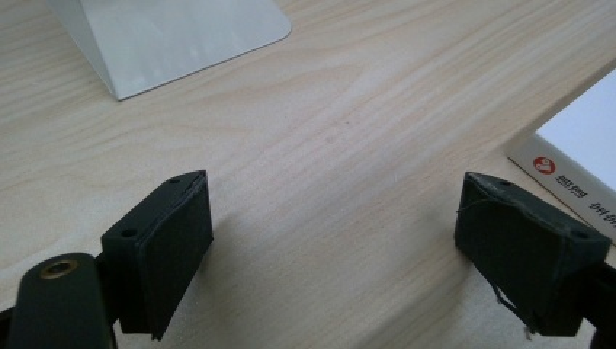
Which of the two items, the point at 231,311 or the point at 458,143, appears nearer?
the point at 231,311

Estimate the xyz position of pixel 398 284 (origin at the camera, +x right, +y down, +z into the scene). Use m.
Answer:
(0.027, 0.033, 0.095)

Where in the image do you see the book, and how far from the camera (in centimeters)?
(580, 156), 9.7 centimeters

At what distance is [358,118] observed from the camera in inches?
4.90

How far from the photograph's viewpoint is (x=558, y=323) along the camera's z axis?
62mm

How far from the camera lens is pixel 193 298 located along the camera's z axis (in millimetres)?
93

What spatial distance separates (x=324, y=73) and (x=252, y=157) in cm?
5.1

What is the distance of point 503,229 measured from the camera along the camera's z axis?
7.3cm

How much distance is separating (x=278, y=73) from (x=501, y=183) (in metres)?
0.096

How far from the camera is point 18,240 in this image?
101mm

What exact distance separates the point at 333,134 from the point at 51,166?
105 mm

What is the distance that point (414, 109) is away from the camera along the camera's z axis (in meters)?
0.127

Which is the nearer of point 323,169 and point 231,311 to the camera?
point 231,311

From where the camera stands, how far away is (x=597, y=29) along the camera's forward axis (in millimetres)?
149

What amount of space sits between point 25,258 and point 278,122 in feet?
0.308

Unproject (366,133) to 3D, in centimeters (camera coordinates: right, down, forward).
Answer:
(2.3, -1.6, 12.1)

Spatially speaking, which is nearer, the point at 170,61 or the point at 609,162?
the point at 609,162

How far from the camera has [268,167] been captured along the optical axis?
114 millimetres
